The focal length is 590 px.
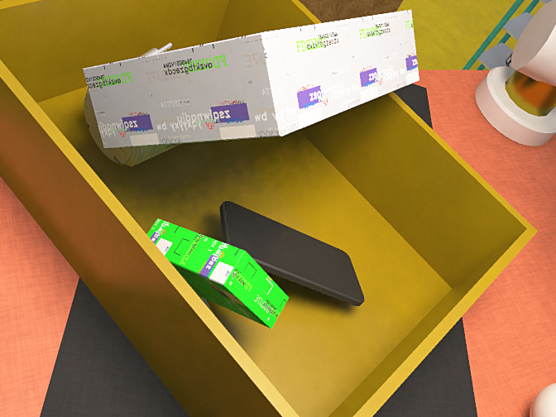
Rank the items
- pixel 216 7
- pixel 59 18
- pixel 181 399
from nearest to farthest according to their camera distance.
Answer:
pixel 181 399 → pixel 59 18 → pixel 216 7

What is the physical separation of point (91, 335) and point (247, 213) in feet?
0.529

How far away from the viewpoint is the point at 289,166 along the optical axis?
0.618 metres

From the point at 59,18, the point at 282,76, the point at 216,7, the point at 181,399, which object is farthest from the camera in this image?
the point at 216,7

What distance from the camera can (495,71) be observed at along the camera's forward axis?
811 mm

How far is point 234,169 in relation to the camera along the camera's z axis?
0.589m

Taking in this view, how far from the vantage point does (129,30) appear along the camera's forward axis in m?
0.564

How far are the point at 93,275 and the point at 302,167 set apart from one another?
0.257 metres

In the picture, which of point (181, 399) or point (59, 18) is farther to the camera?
point (59, 18)

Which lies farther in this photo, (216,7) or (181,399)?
(216,7)

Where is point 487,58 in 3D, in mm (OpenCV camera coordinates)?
(704, -504, 1959)

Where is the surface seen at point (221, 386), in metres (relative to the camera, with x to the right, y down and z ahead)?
(-0.037, 0.115, 0.380)

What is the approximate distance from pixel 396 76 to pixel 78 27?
27.7 centimetres

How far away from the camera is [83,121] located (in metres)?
0.559

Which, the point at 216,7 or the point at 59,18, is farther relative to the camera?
the point at 216,7

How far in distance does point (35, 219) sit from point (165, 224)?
5.30 inches

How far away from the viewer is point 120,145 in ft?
1.404

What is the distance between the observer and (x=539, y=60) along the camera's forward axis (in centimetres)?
71.1

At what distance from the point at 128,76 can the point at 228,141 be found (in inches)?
8.46

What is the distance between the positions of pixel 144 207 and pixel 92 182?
0.471ft

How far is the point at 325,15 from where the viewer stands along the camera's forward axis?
112.5 centimetres

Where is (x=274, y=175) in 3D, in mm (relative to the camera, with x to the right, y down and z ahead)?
(-4, -34, 603)

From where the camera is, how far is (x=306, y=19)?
22.79 inches
